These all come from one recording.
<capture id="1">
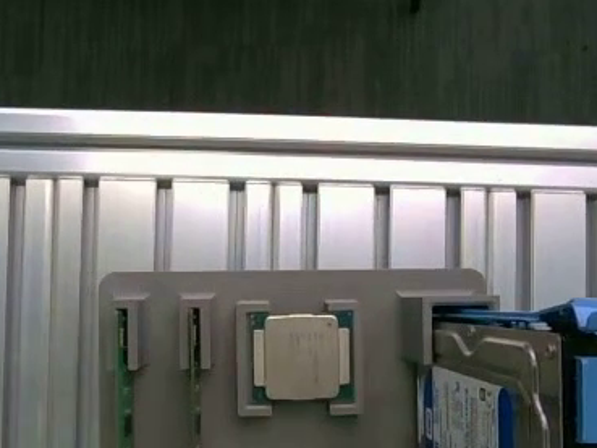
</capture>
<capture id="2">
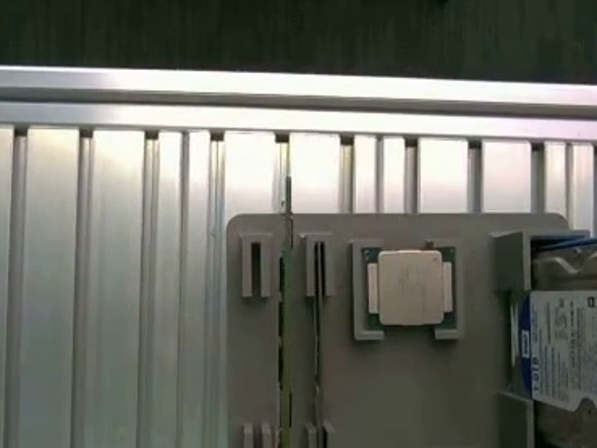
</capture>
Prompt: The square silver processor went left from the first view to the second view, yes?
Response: No

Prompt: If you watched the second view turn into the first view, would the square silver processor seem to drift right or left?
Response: Left

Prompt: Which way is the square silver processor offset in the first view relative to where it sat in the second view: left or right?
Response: Left

